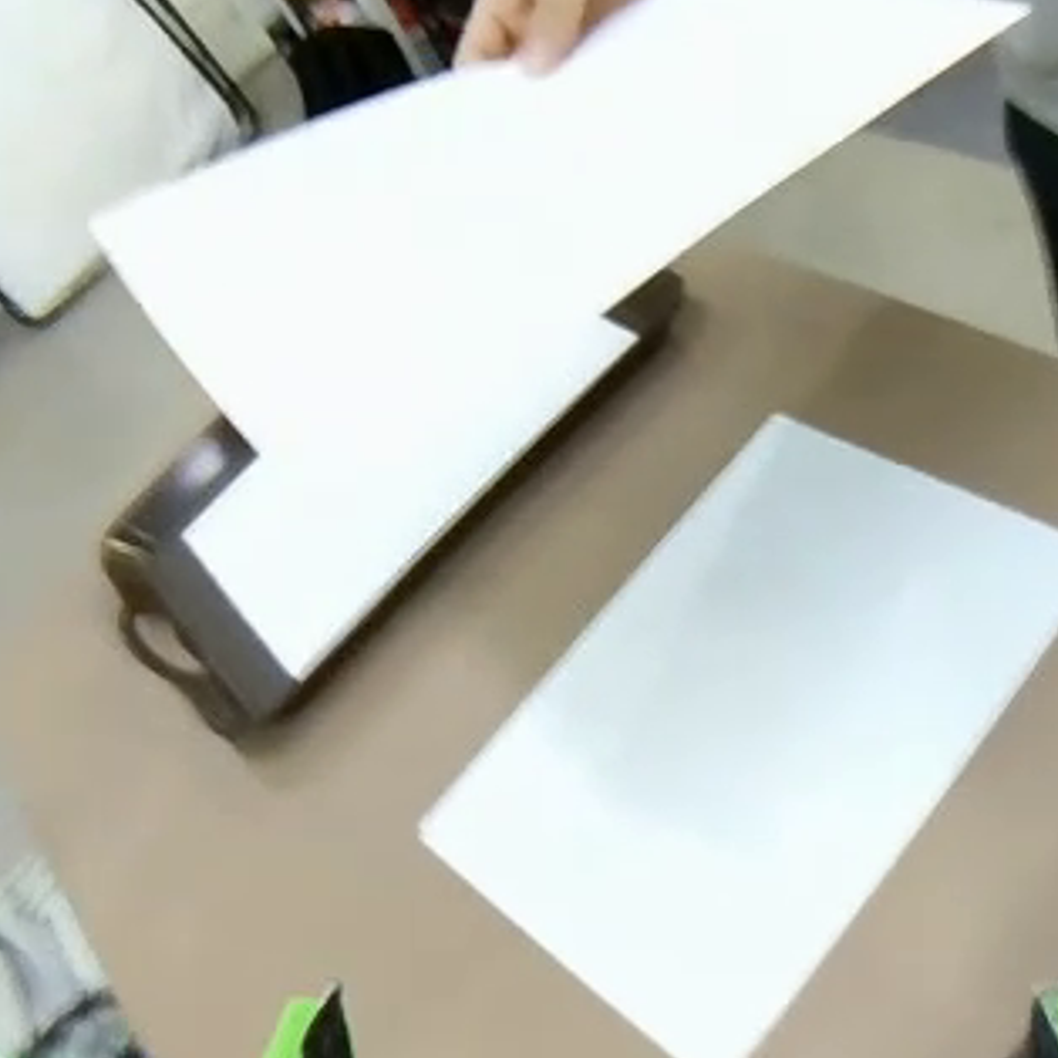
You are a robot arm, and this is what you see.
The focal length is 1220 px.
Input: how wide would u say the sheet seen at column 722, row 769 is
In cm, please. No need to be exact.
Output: Best guess: 30 cm.
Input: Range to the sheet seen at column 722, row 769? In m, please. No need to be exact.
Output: It's 0.56 m away.
